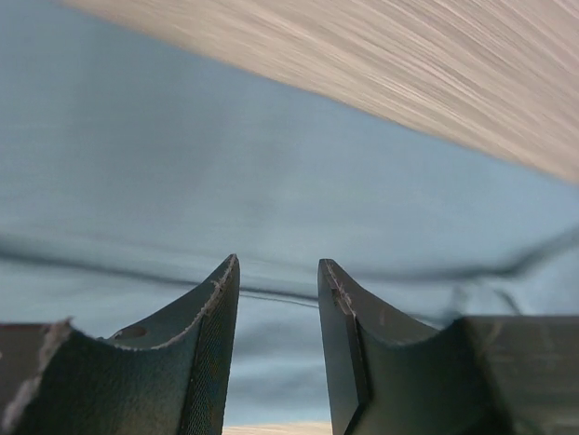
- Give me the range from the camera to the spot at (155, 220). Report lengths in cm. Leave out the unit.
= 22.5
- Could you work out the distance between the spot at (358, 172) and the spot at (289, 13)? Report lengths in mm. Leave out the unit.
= 112
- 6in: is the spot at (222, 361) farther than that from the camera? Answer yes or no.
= No.
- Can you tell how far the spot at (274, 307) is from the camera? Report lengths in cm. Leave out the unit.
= 26.3
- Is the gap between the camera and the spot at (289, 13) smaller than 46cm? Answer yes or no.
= Yes.
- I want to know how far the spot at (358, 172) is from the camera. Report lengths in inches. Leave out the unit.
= 10.2
